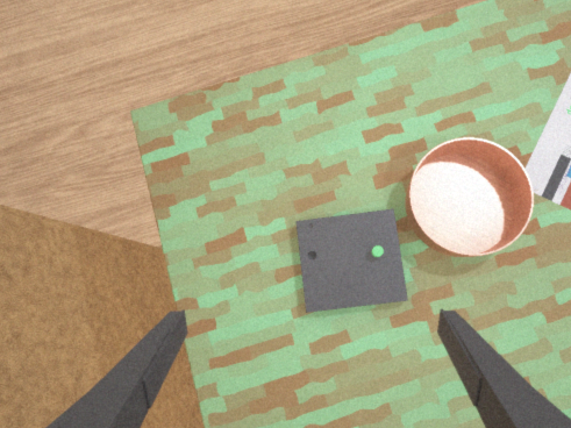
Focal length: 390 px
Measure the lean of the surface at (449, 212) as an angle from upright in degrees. 90 deg.
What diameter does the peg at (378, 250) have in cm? 1 cm.
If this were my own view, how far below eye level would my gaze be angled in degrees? 76 deg.
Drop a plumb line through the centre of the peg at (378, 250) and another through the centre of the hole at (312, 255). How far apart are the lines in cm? 7 cm.
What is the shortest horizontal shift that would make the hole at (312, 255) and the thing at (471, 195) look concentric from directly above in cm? 18 cm.
